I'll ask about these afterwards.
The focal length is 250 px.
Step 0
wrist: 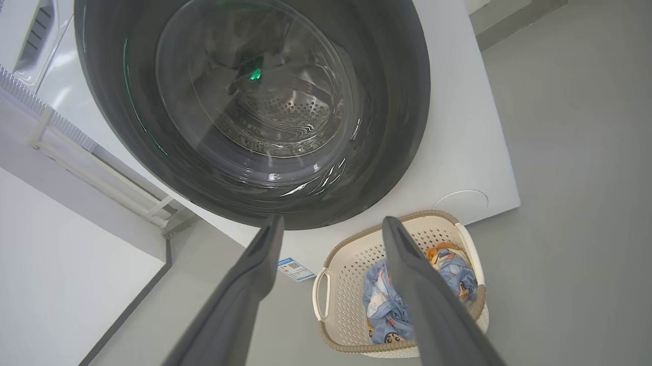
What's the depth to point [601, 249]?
It's roughly 39.7 centimeters from the lens.

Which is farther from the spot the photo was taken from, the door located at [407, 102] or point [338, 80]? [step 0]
Point [338, 80] is further.

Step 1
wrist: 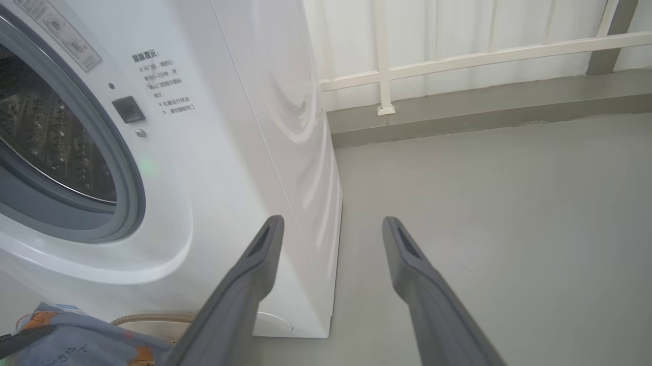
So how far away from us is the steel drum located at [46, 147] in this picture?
It's 45.2 centimeters away.

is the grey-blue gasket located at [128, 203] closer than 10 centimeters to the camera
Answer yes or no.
no

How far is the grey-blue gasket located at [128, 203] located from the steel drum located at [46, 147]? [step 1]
Roughly 34.3 centimeters in a straight line.

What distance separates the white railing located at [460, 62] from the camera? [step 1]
It's 96.8 centimeters away.

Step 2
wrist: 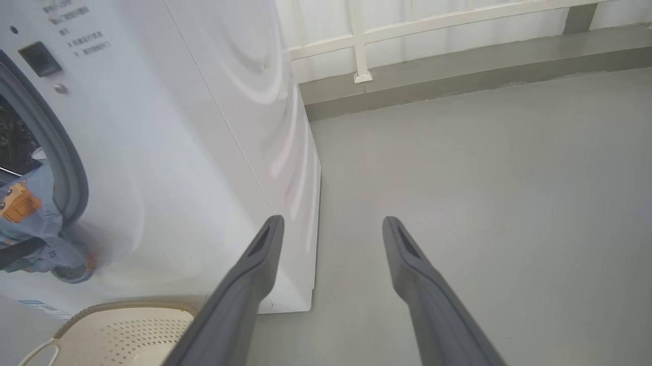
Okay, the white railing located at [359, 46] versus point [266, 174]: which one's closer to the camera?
That would be point [266, 174].

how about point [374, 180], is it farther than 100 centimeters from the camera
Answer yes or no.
no

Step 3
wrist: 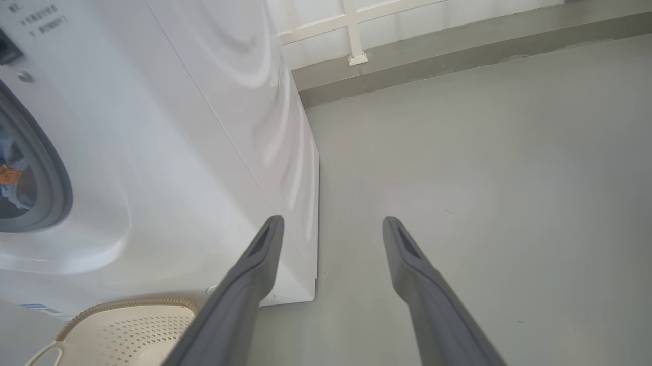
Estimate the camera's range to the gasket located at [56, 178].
It's roughly 24.9 centimeters from the lens.

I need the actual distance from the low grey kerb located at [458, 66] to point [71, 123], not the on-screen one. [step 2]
I'd say 115.0 centimeters.

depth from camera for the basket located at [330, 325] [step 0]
47.9 centimeters, roughly.

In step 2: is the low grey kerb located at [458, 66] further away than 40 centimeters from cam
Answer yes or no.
yes

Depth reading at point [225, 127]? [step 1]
Around 20.9 centimeters.

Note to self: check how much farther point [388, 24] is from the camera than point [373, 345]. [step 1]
Around 48.8 centimeters deeper.

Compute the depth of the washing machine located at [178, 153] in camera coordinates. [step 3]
The camera is 20.4 centimeters from the washing machine located at [178, 153].

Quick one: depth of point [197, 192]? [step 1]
Roughly 25.6 centimeters from the viewpoint.

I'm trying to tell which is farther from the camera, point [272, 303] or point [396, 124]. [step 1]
Point [396, 124], I'd say.

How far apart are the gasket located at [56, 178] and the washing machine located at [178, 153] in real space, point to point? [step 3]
They're about 16.8 centimeters apart.

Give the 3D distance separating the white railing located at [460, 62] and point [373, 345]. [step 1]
About 106.8 centimeters, straight-line.

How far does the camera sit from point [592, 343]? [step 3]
About 32.3 centimeters.

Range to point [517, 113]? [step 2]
Maybe 78.2 centimeters.

